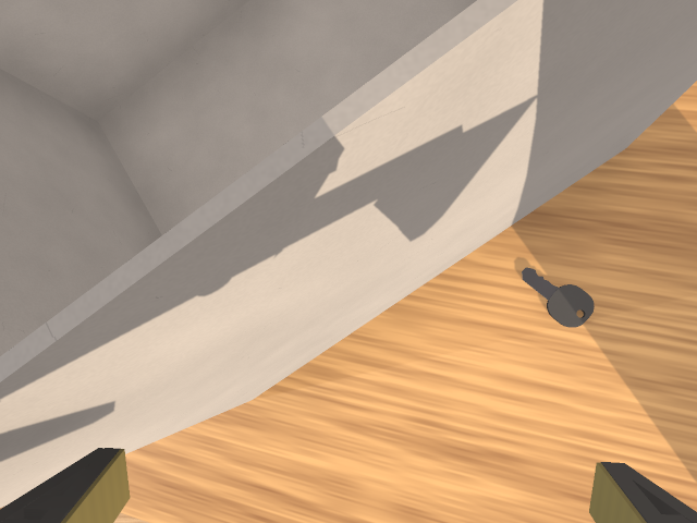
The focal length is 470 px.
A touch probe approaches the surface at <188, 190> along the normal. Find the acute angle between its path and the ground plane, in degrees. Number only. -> 90
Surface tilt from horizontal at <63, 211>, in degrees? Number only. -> 90
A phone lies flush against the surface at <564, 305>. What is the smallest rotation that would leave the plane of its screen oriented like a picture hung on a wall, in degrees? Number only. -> 90
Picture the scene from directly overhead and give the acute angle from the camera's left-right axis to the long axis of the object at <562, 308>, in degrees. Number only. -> 41
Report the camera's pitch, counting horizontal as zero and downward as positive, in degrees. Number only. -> 76
